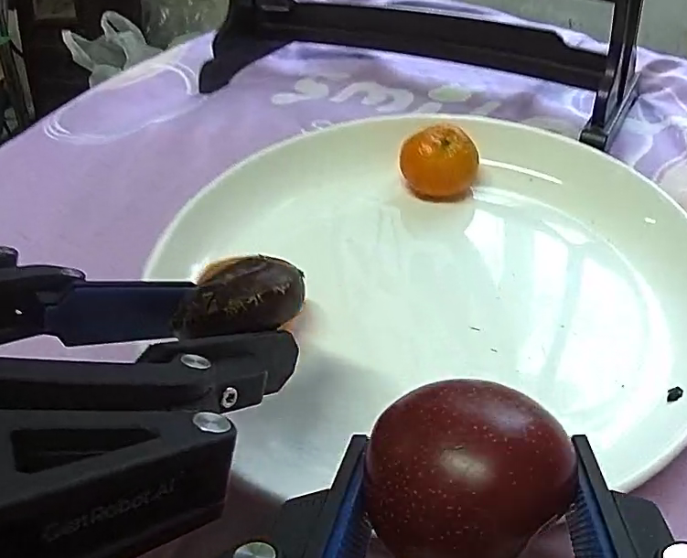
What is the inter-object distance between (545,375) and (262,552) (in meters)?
0.163

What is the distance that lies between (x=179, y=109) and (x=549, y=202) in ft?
1.047

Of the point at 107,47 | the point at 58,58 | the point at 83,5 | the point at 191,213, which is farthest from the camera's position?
the point at 58,58

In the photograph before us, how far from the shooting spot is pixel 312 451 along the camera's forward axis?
199 millimetres

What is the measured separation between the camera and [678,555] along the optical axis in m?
0.063

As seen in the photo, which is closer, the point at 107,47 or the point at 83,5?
the point at 107,47

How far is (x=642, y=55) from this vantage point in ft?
1.429

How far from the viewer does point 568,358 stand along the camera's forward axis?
21.5 cm

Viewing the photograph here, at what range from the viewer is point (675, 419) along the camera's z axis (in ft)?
0.532

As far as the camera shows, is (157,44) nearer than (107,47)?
No

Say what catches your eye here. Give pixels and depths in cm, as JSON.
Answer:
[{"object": "dark red plum", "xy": [468, 489], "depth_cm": 8.6}]

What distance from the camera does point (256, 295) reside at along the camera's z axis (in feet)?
0.519

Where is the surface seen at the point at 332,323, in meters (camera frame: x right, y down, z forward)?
(-0.005, 0.019, 0.248)

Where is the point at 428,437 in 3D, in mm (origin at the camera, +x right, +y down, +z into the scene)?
(14, 28, 94)

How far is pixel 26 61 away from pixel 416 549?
6.721 ft

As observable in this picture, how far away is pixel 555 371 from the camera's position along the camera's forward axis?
0.693 ft

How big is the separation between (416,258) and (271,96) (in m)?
0.237

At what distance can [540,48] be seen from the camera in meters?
0.368
